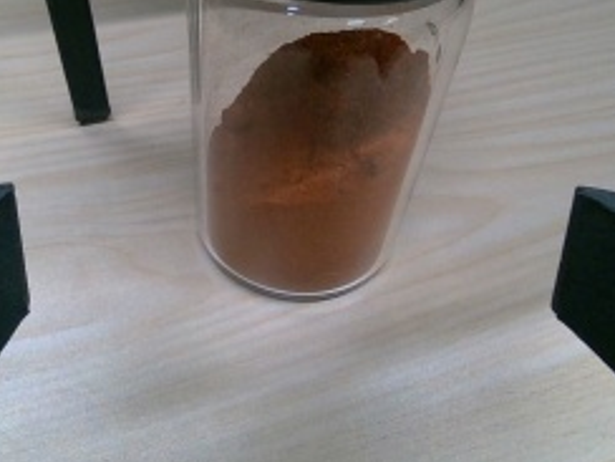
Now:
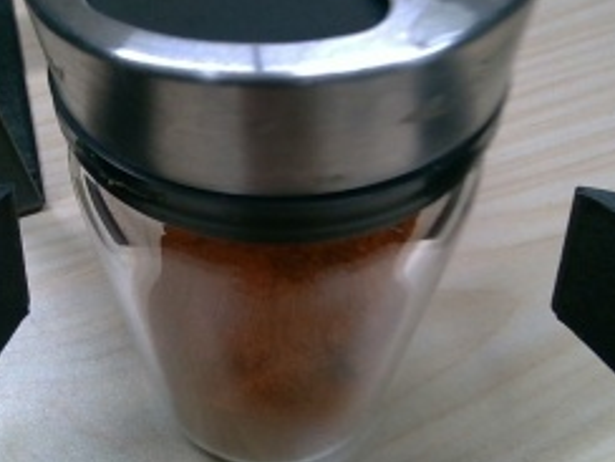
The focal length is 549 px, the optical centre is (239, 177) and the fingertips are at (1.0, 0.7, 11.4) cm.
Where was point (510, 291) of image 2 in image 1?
[495, 200]
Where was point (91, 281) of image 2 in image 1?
[150, 171]
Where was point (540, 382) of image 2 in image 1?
[518, 261]
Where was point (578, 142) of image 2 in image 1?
[560, 103]
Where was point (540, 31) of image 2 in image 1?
[533, 22]
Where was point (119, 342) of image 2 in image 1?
[173, 212]
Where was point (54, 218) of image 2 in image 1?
[117, 126]
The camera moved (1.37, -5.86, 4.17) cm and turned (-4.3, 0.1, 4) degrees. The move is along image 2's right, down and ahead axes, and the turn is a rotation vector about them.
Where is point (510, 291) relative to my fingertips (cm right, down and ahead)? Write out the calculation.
Match in image 1: (495, 200)
Lens distortion: small
With the camera's turn undone = (495, 200) rotated by (4.3, -0.1, -4) degrees = (494, 141)
Parallax in y = 141 - 291 = -150 px
Pixels from centre = 141 - 177 = -36 px
Depth = (focal length · move down - pixels from centre · move ahead) / parallax = (549 · (-5.86) - (-36) · 4.17) / (-150) = (-3217.14 - (-150.12)) / (-150) = -3067.02 / (-150) = 20.4 cm
Right of the camera = (x - centre x) · depth / focal length = (510 - 239) · 20.4 / 549 = 10.1 cm
Down from the camera = (y - centre y) · depth / focal length = (291 - 177) · 20.4 / 549 = 4.2 cm
Offset = (right, down, depth) - fingertips = (10.1, 4.2, 20.4) - (1.0, 0.7, 11.4) = (9.1, 3.5, 9.0) cm
Between the fingers? no
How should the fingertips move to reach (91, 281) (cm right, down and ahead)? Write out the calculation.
Match in image 1: (150, 171)
Lens distortion: small
With the camera's turn undone = (150, 171) rotated by (4.3, -0.1, -4) degrees = (147, 136)
Parallax in y = 136 - 281 = -145 px
Pixels from centre = 136 - 177 = -41 px
Depth = (focal length · move down - pixels from centre · move ahead) / parallax = (549 · (-5.86) - (-41) · 4.17) / (-145) = (-3217.14 - (-170.97)) / (-145) = -3046.17 / (-145) = 21.0 cm
Right of the camera = (x - centre x) · depth / focal length = (91 - 239) · 21.0 / 549 = -5.7 cm
Down from the camera = (y - centre y) · depth / focal length = (281 - 177) · 21.0 / 549 = 4.0 cm
Offset = (right, down, depth) - fingertips = (-5.7, 4.0, 21.0) - (1.0, 0.7, 11.4) = (-6.7, 3.3, 9.6) cm
Between the fingers? no
